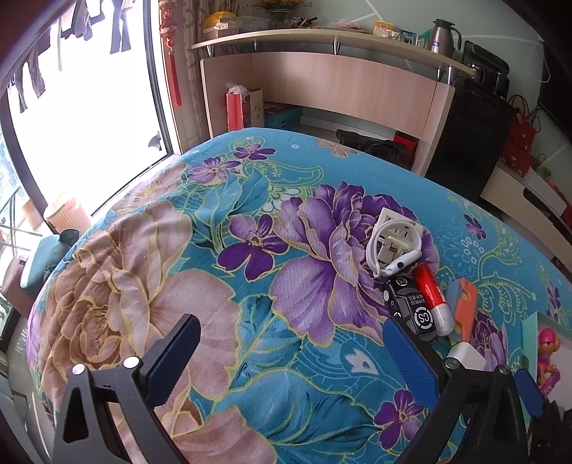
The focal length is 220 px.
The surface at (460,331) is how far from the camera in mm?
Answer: ~142 millimeters
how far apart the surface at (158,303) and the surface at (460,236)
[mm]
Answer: ~352 millimeters
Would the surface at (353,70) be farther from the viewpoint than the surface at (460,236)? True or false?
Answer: true
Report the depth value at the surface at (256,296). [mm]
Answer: ~179 millimeters
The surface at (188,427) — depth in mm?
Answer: ~106 millimeters
